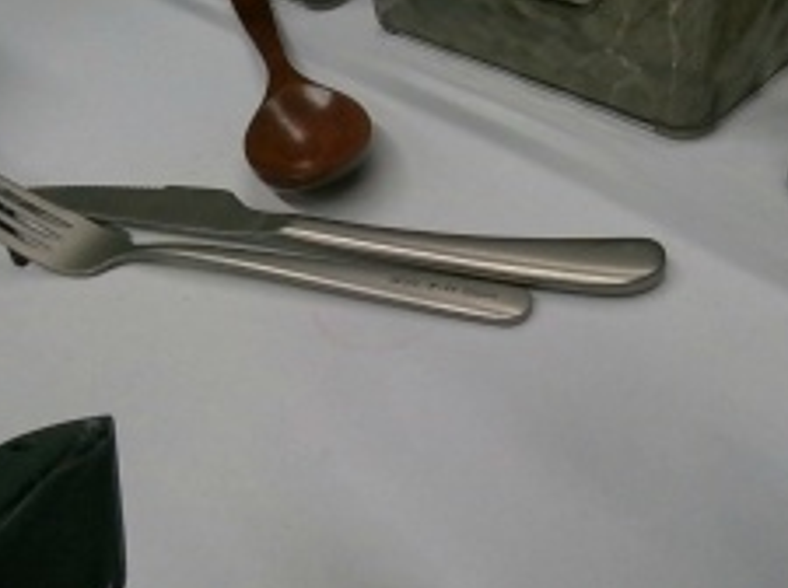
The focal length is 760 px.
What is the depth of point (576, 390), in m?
0.178
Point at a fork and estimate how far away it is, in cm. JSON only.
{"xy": [68, 243], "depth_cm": 24.6}
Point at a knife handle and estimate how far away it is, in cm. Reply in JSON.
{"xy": [593, 267], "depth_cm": 19.4}
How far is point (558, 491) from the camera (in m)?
0.163
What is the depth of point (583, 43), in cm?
23.0
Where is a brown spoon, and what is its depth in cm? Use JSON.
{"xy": [309, 124], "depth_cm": 23.4}
